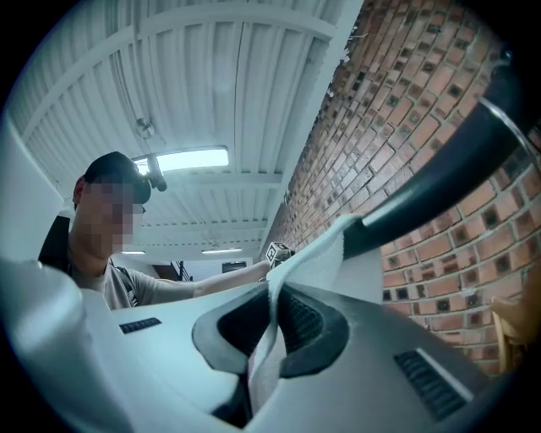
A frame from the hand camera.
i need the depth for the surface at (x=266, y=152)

145.6 centimeters

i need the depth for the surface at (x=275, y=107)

99.7 centimeters

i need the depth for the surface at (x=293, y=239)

132.6 centimeters

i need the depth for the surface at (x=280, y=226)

177.3 centimeters

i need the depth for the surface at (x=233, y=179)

162.5 centimeters

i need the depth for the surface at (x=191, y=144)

114.7 centimeters

